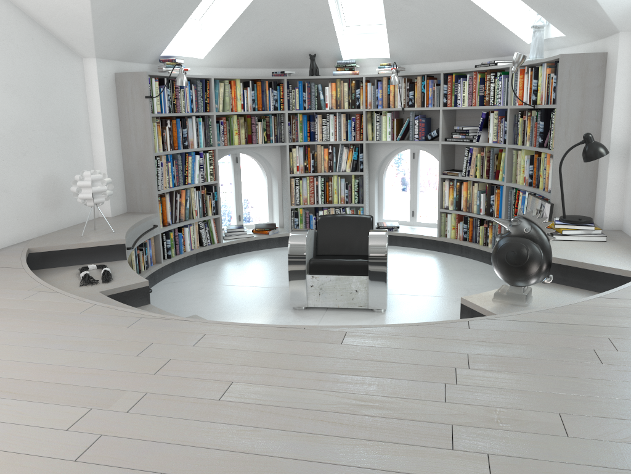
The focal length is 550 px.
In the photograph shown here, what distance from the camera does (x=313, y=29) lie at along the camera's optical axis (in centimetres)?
613

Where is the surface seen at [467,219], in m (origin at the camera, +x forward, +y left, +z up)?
(6.12, -1.70, 0.01)

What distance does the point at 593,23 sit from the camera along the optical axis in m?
4.16

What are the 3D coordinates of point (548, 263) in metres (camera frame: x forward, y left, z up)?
(3.09, -1.32, -0.24)

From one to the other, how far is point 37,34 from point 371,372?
158 inches

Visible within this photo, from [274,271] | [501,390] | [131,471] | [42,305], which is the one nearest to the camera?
[131,471]

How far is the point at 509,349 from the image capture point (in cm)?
222

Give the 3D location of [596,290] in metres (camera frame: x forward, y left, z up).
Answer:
(3.38, -1.74, -0.43)

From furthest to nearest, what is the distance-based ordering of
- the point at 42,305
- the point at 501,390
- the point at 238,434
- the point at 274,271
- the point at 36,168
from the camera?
the point at 274,271, the point at 36,168, the point at 42,305, the point at 501,390, the point at 238,434

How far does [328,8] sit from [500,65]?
1.89 metres

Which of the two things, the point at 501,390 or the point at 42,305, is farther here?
the point at 42,305

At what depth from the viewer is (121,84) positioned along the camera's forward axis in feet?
17.2

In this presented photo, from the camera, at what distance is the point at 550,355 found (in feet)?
7.06

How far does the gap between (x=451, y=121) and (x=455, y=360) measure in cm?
457

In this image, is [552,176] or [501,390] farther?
[552,176]

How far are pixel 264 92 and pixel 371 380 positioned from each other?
194 inches

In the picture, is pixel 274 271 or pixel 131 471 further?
pixel 274 271

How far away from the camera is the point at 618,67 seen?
404 centimetres

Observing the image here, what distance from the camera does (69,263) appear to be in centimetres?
423

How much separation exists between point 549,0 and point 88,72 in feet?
13.1

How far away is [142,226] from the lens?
5.13 m

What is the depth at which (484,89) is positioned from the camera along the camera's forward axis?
5.69 metres

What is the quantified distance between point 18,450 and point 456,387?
1.42 meters
